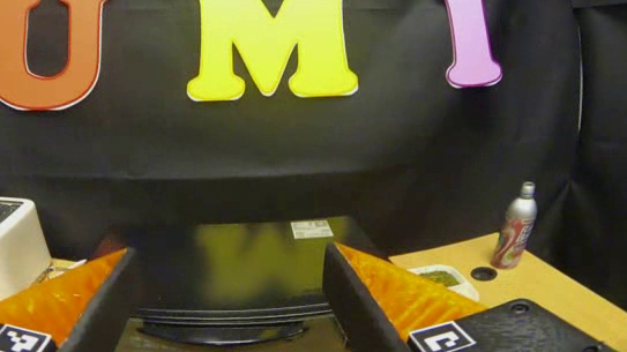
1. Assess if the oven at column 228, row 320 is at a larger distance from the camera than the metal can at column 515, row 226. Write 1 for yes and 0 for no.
0
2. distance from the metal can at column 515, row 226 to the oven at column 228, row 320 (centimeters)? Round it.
48 centimeters.
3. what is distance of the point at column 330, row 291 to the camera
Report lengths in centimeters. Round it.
15 centimeters.
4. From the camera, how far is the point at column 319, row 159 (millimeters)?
713 millimeters.
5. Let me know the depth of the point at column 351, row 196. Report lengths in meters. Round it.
0.75 meters.
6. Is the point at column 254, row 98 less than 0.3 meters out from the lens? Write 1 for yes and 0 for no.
0
